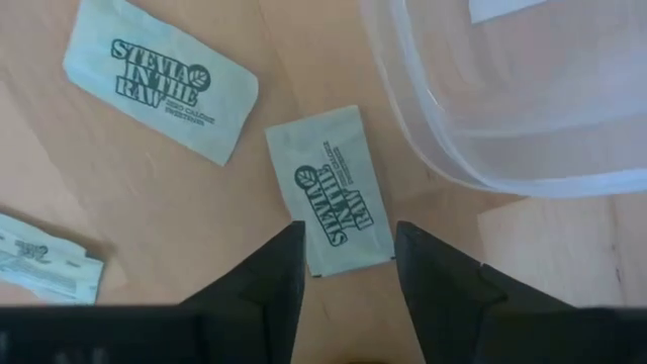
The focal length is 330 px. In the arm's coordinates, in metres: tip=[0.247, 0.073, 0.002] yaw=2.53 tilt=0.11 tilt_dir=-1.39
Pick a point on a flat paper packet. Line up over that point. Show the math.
Flat paper packet: pixel (333, 190)
Where the gripper would land: (354, 222)
Offset right in the picture ≈ -0.009 m
Offset up in the picture ≈ 0.012 m
Picture right, in the arm's axes = (cos(yaw), sin(yaw)) = (cos(2.53), sin(2.53)) = (-0.819, 0.574)
Picture up, in the arm's axes = (-sin(yaw), cos(yaw)) = (-0.574, -0.819)
Move = offset right · picture right + offset up · picture up = -0.009 · (-0.819, 0.574) + 0.012 · (-0.574, -0.819) = (0.000, -0.015) m
Goal = tip + move = (0.247, 0.073) + (0.000, -0.015) = (0.247, 0.058) m
Distance to move = √(0.000² + (-0.015)²) = 0.015 m
Lined up to begin with (within 0.02 m)? 0.015 < 0.02, so yes
